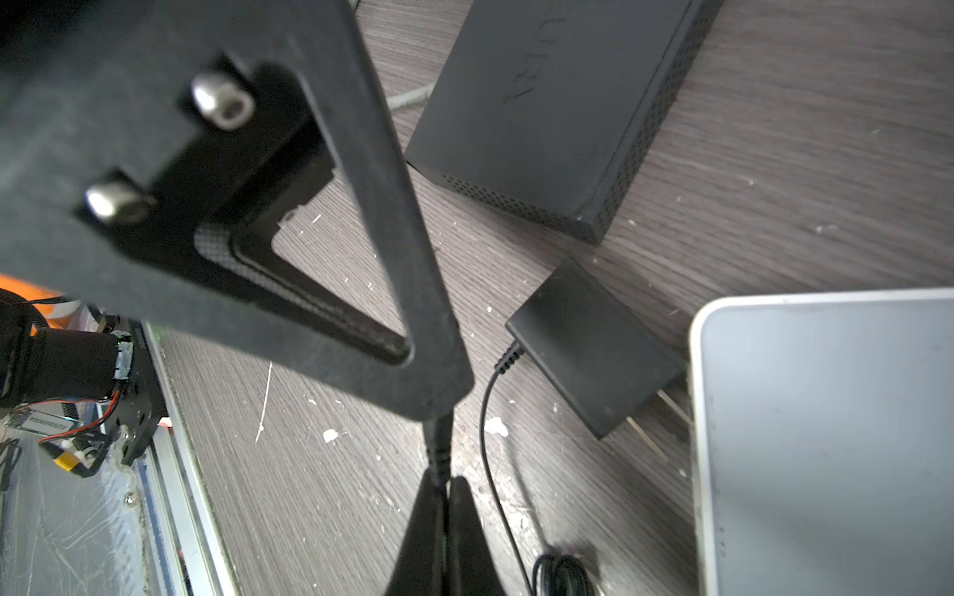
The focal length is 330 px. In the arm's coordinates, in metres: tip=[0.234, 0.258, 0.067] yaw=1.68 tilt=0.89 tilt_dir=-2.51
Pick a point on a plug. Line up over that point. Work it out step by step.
Plug: at (438, 438)
Spot straight below the gripper: (520, 461)
Gap right in the picture ≈ 0.005 m (measured in the arm's xy plane; from this camera angle, the point appears left of the landing spot)
Gap up in the picture ≈ 0.015 m
Picture right, in the arm's axes = (cos(yaw), sin(yaw)) = (cos(1.68), sin(1.68)) = (-0.109, 0.994)
Picture up, in the arm's axes = (-sin(yaw), cos(yaw)) = (-0.994, -0.109)
Move = gap right × picture right + gap up × picture up = 0.005 × (-0.109, 0.994) + 0.015 × (-0.994, -0.109) = (-0.015, 0.003) m
Target = tip + move = (0.234, 0.258) + (-0.015, 0.003) = (0.219, 0.261) m
Distance to move = √((-0.015)² + 0.003²) = 0.015 m
Lined up before the move (within 0.02 m)? 0.015 < 0.02, so yes
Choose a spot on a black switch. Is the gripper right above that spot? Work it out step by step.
Black switch: at (558, 103)
Spot straight below the gripper: (520, 461)
Gap right in the picture ≈ 0.034 m
Gap up in the picture ≈ 0.129 m
Picture right, in the arm's axes = (cos(yaw), sin(yaw)) = (cos(1.68), sin(1.68)) = (-0.109, 0.994)
Picture up, in the arm's axes = (-sin(yaw), cos(yaw)) = (-0.994, -0.109)
Move = gap right × picture right + gap up × picture up = 0.034 × (-0.109, 0.994) + 0.129 × (-0.994, -0.109) = (-0.132, 0.020) m
Target = tip + move = (0.234, 0.258) + (-0.132, 0.020) = (0.102, 0.278) m
Distance to move = √((-0.132)² + 0.020²) = 0.134 m
Lined up (within 0.02 m)? 0.134 ≥ 0.02, so no
